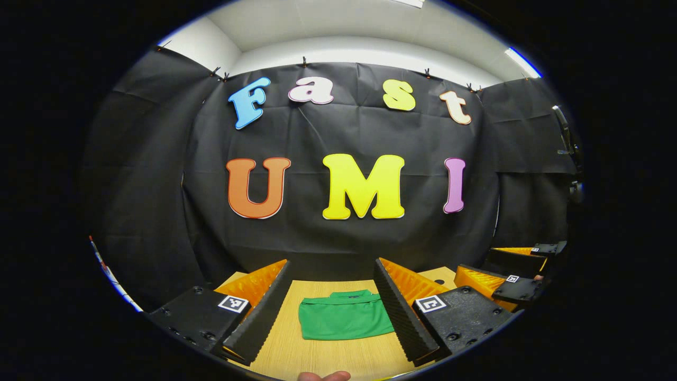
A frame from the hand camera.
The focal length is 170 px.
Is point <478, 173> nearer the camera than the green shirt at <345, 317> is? Nope.
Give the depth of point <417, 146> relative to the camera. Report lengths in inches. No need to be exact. 27 in.
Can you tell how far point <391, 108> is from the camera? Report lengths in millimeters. 679 mm.
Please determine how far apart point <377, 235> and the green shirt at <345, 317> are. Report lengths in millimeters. 379 mm.
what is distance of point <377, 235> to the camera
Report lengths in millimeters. 646 mm.
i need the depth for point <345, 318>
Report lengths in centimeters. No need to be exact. 39 cm.
